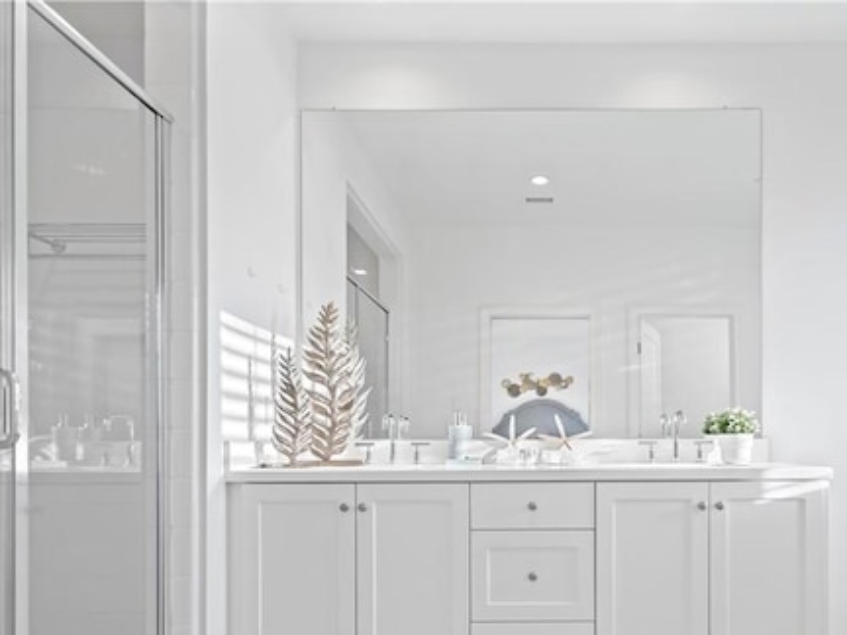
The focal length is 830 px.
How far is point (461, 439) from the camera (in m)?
3.162
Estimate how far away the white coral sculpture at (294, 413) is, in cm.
278.7
